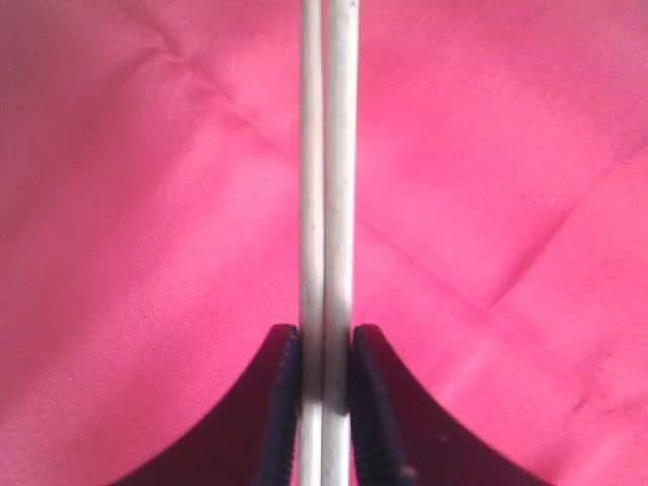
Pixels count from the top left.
Query: What is the depth value of pixel (583, 469)?
A. 7.6in
B. 0.7in
C. 1.6in
D. 3.5in
Result: A
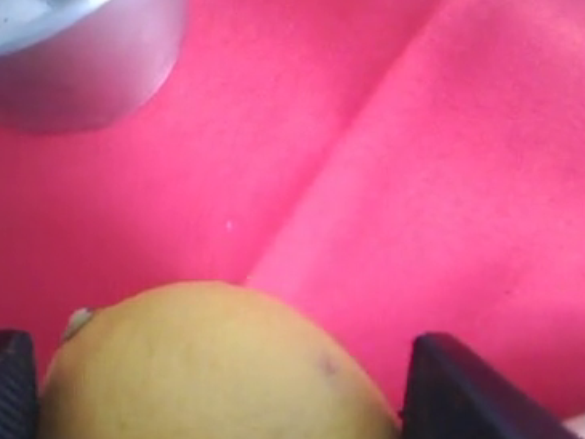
Query: What is the depth value of pixel (577, 284)?
A. 6.6in
B. 3.4in
Result: A
